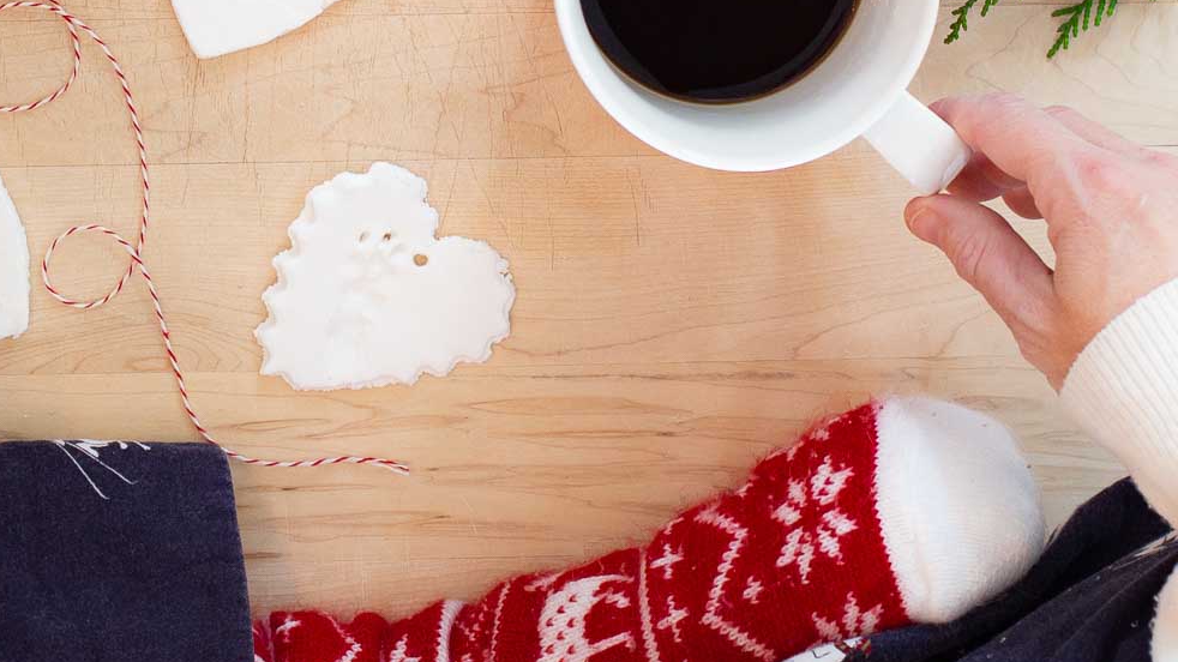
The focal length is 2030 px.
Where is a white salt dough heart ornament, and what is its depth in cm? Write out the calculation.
Location: (378, 289)
Opposite edges: (265, 304), (508, 271)
Span in pixels = sqrt((508 - 265)^2 + (304 - 271)^2) = 245 px
Actual span ≈ 6.6 cm
Depth = focal length * actual span / span in pixels = 2030 * 6.6 / 245 = 54.7 cm
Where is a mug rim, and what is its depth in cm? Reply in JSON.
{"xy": [621, 85], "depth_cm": 48.0}
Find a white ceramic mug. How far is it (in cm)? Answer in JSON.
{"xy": [853, 56], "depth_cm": 48.8}
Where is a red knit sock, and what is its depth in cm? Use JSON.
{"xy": [624, 637], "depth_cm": 55.0}
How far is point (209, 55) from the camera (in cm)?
53.8
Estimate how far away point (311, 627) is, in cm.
55.3
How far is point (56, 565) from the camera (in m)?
0.55
